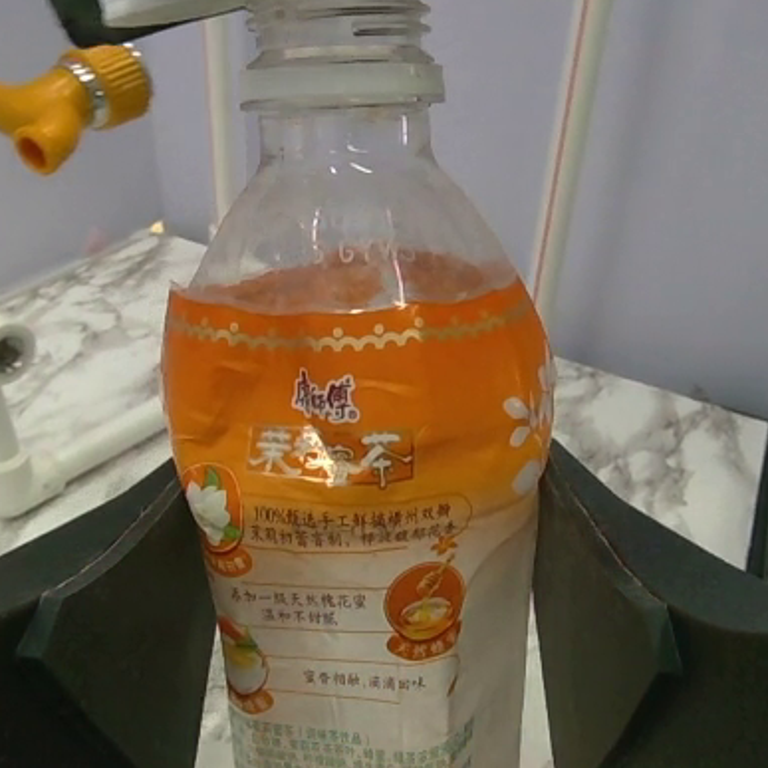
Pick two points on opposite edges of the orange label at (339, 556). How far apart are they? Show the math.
Real size: about 5.0 cm
Edge pixels: (207, 559), (532, 552)
Apparent size = sqrt((532 - 207)^2 + (559 - 552)^2) = 325 px
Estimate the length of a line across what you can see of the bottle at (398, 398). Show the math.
Real size: about 5.8 cm
Edge pixels: (165, 398), (550, 398)
Apparent size = 550 - 165 = 385 px
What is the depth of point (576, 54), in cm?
54.2
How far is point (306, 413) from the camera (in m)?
0.103
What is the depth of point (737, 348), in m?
0.748
